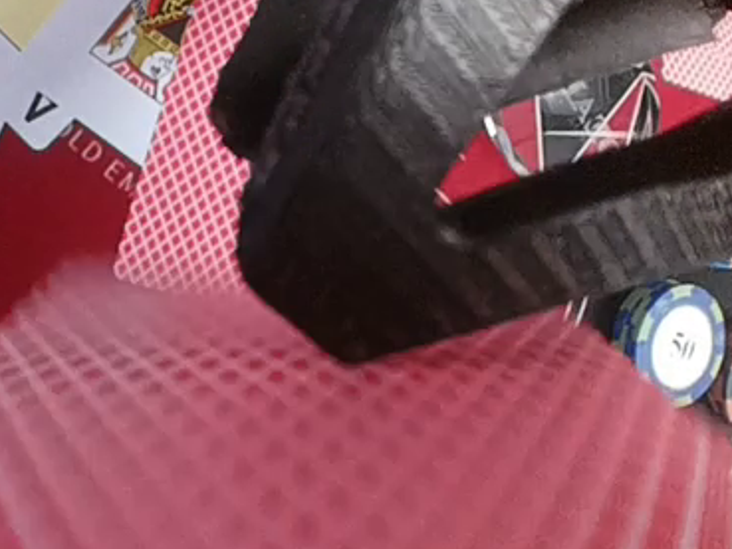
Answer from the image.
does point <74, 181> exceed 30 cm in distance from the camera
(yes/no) No
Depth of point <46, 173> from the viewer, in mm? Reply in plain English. From the viewpoint of this photo, point <46, 173> is 161 mm away.
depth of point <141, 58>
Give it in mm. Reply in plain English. The distance from the camera to point <141, 58> is 165 mm.
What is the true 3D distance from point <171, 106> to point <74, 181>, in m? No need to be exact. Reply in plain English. As the crow flies, point <171, 106> to point <74, 181> is 0.03 m.
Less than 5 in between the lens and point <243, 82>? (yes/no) Yes
